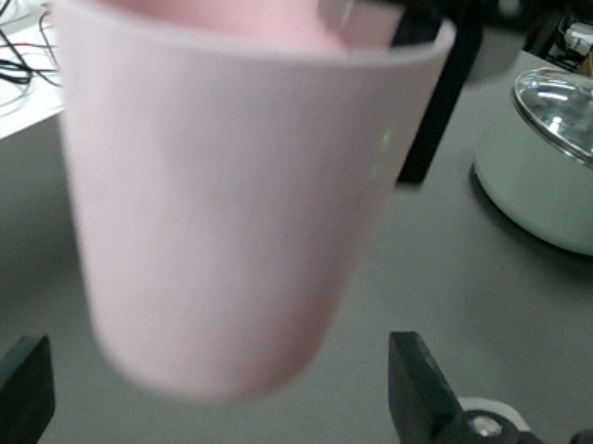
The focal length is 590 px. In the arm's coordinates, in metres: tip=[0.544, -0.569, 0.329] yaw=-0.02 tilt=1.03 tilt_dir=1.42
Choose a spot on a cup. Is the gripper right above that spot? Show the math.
Cup: pixel (241, 175)
Spot straight below the gripper: (222, 372)
Offset right in the picture ~ -0.007 m, ignoring height (the point only appears right of the landing spot because of the viewpoint)
Offset up in the picture ~ 0.001 m
Picture right, in the arm's axes = (cos(yaw), sin(yaw)) = (cos(-0.02), sin(-0.02)) = (1.000, -0.020)
Picture up, in the arm's axes = (-sin(yaw), cos(yaw)) = (0.020, 1.000)
Move = offset right * picture right + offset up * picture up = -0.007 * (1.000, -0.020) + 0.001 * (0.020, 1.000) = (-0.007, 0.001) m
Target = tip + move = (0.544, -0.569) + (-0.007, 0.001) = (0.537, -0.568) m
Length of the move = sqrt((-0.007)**2 + 0.001**2) = 0.007 m
Lined up (within 0.02 m)? 0.007 < 0.02, so yes
